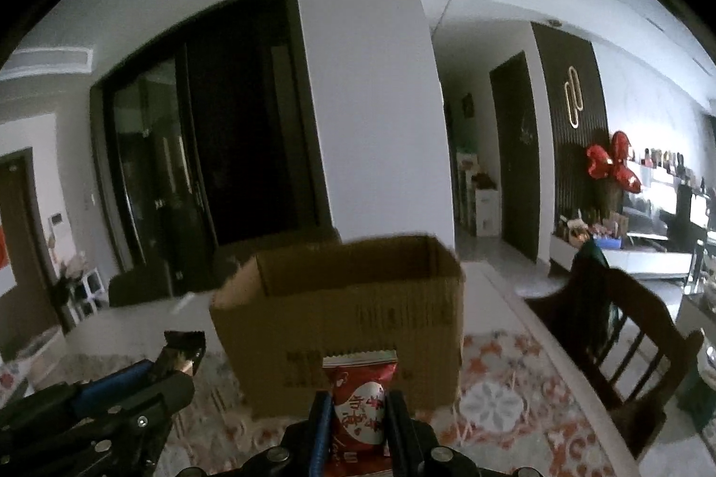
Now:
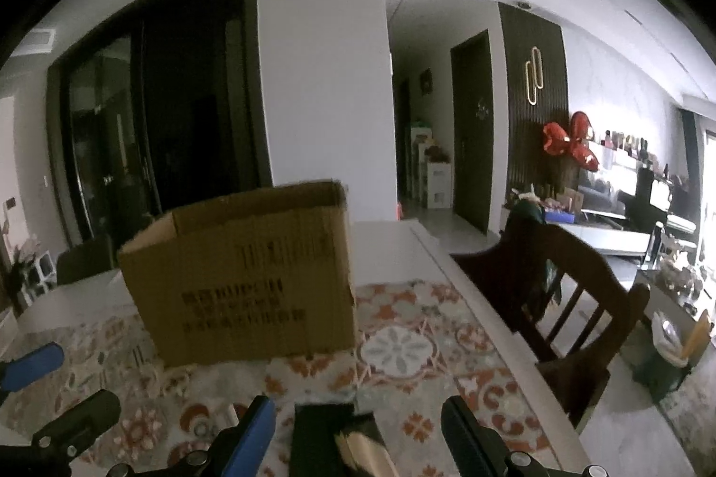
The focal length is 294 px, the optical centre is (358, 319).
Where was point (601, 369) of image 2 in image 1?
[659, 411]
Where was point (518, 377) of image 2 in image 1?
[597, 430]
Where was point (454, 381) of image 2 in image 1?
[545, 435]
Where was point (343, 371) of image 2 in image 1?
[446, 427]
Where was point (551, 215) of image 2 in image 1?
[599, 242]
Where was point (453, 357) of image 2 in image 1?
[541, 412]
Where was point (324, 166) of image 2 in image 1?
[381, 195]
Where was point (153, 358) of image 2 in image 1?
[236, 406]
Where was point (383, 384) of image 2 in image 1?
[484, 440]
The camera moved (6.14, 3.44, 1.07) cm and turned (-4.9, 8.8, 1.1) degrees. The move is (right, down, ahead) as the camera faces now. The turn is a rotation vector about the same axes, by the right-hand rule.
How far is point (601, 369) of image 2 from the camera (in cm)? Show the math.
Same point in image 1: (659, 411)
Lens distortion: too large to triangulate
Depth by eye ≈ 29.5 cm
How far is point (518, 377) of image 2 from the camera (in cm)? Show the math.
Same point in image 1: (597, 430)
Lens distortion: too large to triangulate
Depth by eye ≈ 25.4 cm
